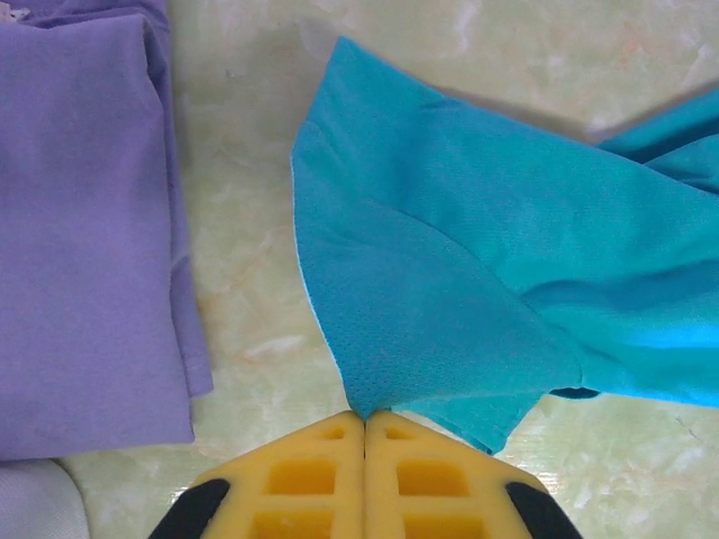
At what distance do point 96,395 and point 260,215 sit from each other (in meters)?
0.111

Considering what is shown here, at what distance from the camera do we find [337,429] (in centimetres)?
8.2

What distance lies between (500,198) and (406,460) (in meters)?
0.173

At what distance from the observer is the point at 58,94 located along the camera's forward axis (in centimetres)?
17.4

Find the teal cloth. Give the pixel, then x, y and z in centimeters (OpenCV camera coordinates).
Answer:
(449, 258), at (4.0, -0.5, 19.6)

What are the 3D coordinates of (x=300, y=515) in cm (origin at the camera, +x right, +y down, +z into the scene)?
(-0.8, 3.3, 5.8)

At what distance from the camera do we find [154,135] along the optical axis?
0.615ft

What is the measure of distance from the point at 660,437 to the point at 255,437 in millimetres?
237

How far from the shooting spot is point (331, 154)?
0.215 metres

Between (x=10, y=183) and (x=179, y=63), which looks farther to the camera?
(x=179, y=63)

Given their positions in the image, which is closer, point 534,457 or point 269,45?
point 269,45

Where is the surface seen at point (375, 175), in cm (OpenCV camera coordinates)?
(0.8, -4.6, 21.8)

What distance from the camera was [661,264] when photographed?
22.2 cm

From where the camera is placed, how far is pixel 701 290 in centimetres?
21.2

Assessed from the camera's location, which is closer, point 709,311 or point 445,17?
point 709,311

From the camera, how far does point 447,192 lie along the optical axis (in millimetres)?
216

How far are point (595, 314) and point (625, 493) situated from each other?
0.126m

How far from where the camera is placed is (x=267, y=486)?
0.066 m

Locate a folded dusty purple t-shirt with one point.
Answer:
(79, 225)
